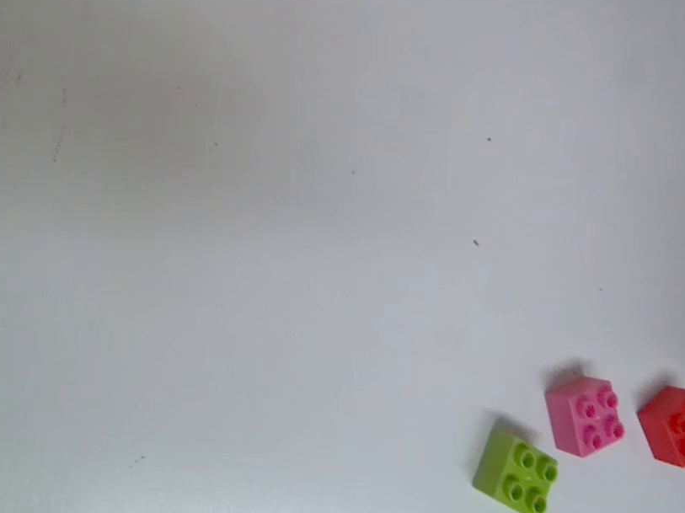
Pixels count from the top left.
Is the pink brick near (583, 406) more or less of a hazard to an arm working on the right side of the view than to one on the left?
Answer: more
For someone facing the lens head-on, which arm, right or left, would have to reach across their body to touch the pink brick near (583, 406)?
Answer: right
